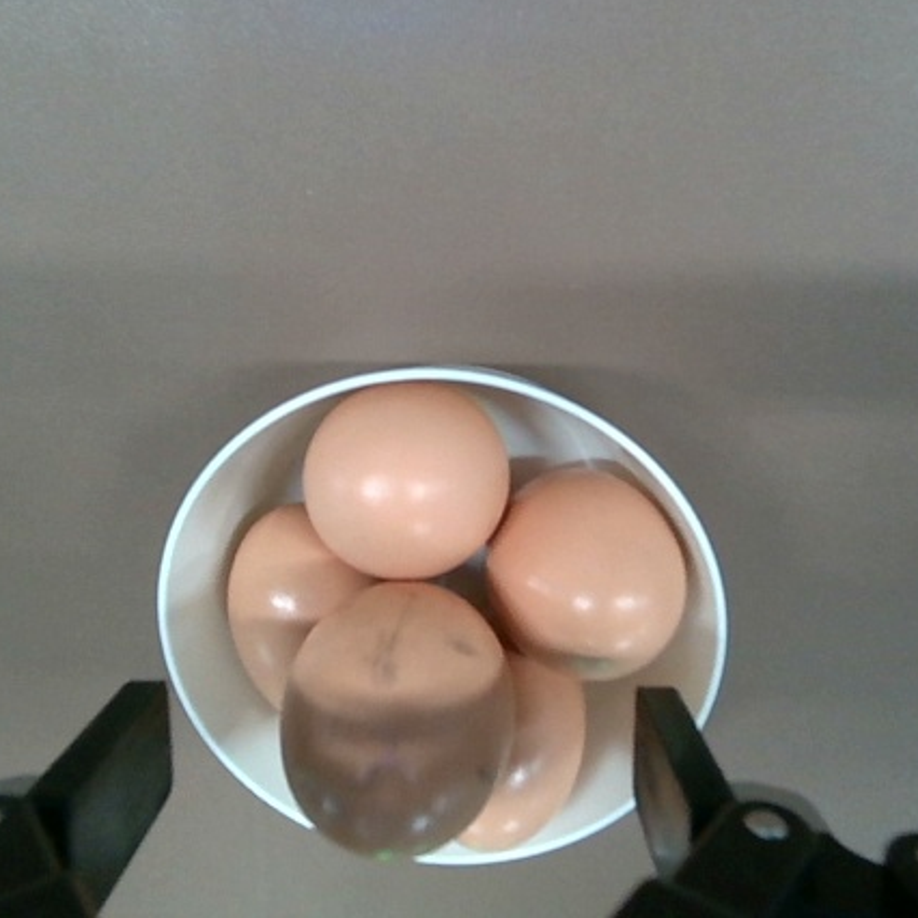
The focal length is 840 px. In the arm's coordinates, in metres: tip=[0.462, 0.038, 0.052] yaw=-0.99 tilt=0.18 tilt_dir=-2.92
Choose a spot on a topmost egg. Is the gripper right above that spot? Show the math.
Topmost egg: at (399, 735)
Where the gripper would land: (409, 707)
Gap right in the picture: about 0.001 m
Gap up in the picture: about 0.011 m (measured parallel to the ground, though from here the point appears below the landing spot)
Picture right, in the arm's axes = (cos(yaw), sin(yaw)) = (cos(-0.99), sin(-0.99)) = (0.549, -0.836)
Picture up, in the arm's axes = (-sin(yaw), cos(yaw)) = (0.836, 0.549)
Move = gap right * picture right + gap up * picture up = 0.001 * (0.549, -0.836) + 0.011 * (0.836, 0.549) = (0.010, 0.005) m
Target = tip + move = (0.462, 0.038) + (0.010, 0.005) = (0.472, 0.043) m
Distance to move = sqrt(0.010^2 + 0.005^2) = 0.011 m
Lined up (within 0.02 m)? 0.011 < 0.02, so yes
